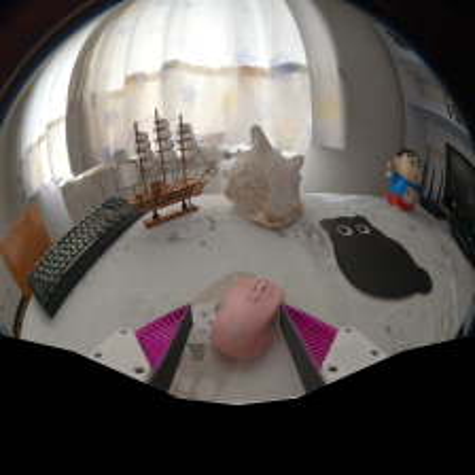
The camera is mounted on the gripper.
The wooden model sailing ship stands 21 cm high.
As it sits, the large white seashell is 16 cm tall.
